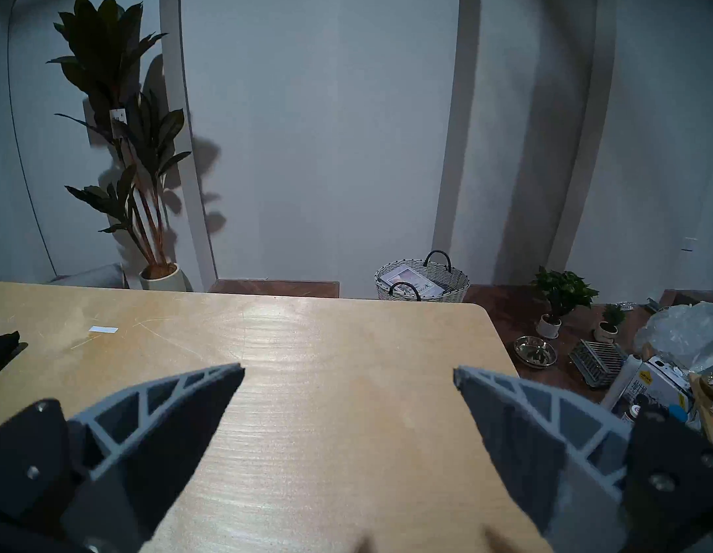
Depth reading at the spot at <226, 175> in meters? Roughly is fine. 1.7 meters.
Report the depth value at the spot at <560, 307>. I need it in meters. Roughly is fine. 1.6 meters.
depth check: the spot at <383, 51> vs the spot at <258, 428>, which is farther The spot at <383, 51>.
